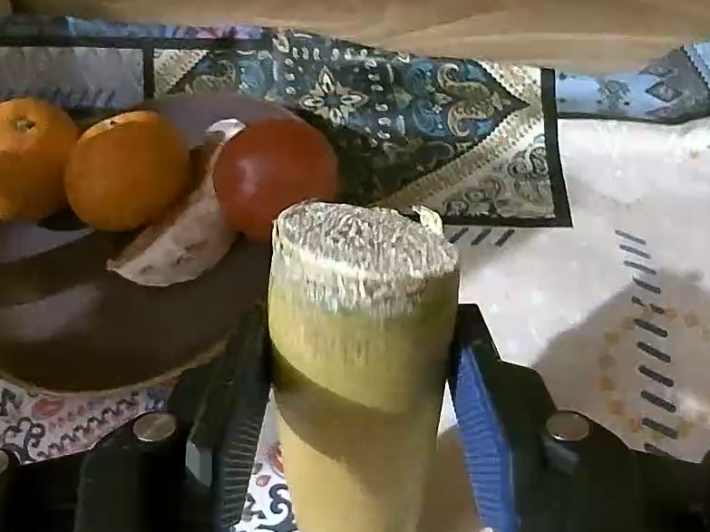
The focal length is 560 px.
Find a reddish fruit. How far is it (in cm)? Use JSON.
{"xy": [277, 163], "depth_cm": 20.3}
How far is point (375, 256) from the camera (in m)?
0.107
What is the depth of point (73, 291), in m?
0.231
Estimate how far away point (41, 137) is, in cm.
24.0
